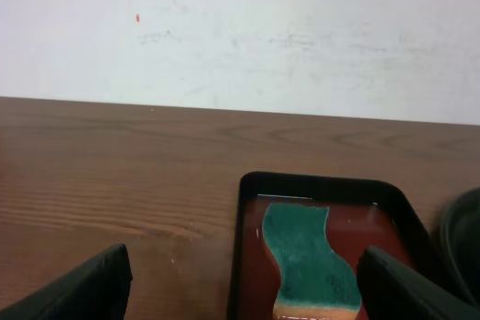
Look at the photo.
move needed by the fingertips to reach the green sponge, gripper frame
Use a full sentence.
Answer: From the current fingertip position, the green sponge is reached by moving 5.9 cm to the right, 13.0 cm down and 9.1 cm forward.
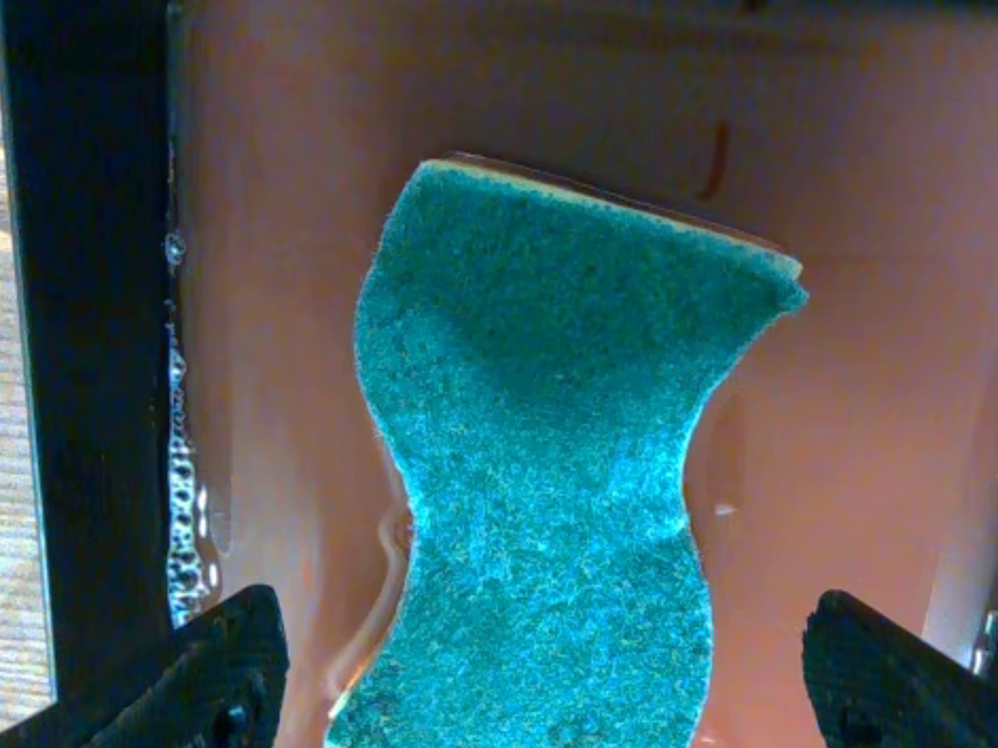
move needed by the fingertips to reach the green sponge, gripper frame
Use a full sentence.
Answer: From the current fingertip position, the green sponge is reached by moving 0.4 cm to the right, 3.2 cm up and 3.8 cm forward.
